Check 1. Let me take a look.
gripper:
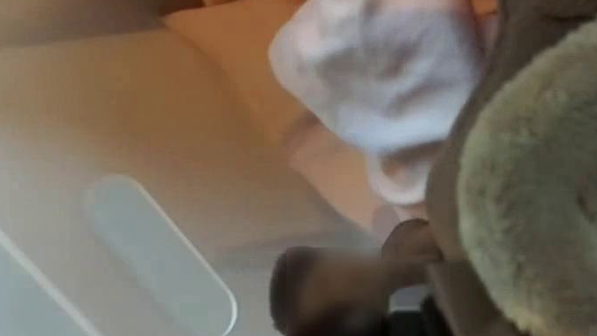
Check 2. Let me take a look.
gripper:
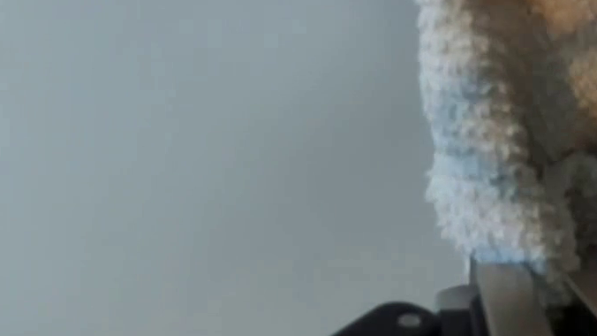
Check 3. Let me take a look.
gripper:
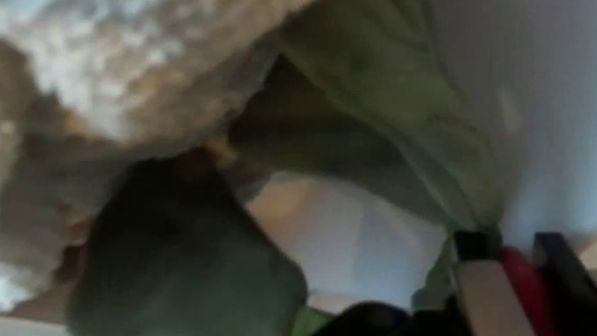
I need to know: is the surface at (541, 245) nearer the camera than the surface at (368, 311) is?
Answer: No
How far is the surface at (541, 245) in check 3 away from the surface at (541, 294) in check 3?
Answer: 0.016 m
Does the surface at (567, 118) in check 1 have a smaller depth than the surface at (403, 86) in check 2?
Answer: Yes
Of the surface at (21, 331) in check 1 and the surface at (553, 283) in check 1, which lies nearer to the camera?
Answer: The surface at (553, 283) in check 1
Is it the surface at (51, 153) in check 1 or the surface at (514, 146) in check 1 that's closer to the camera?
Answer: The surface at (514, 146) in check 1
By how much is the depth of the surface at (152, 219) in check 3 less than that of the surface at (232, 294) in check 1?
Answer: 0.187 m
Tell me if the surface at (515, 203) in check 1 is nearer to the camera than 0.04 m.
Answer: No
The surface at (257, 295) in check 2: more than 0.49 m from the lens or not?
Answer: Yes
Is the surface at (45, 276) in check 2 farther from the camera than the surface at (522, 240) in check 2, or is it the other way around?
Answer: The surface at (45, 276) in check 2
